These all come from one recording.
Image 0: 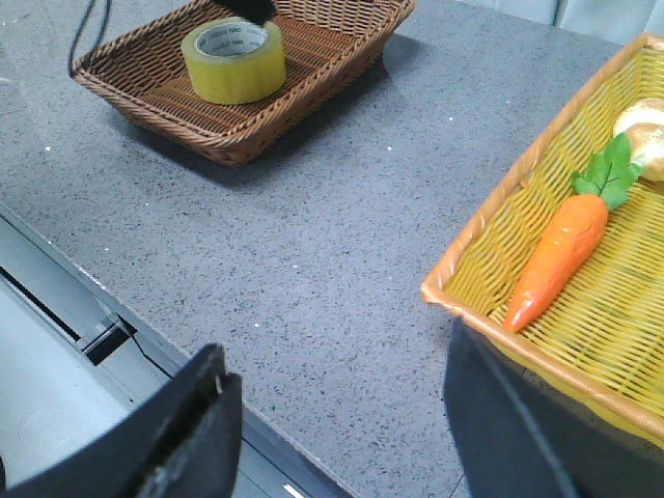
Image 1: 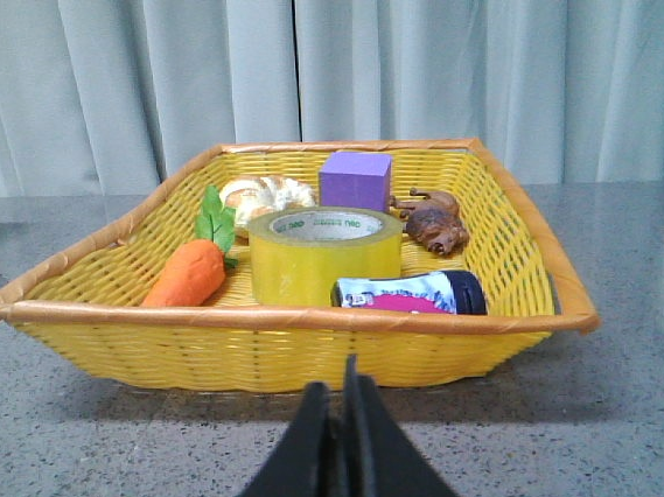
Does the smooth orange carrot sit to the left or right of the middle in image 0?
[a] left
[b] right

[b]

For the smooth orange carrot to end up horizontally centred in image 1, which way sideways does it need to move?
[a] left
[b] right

[b]

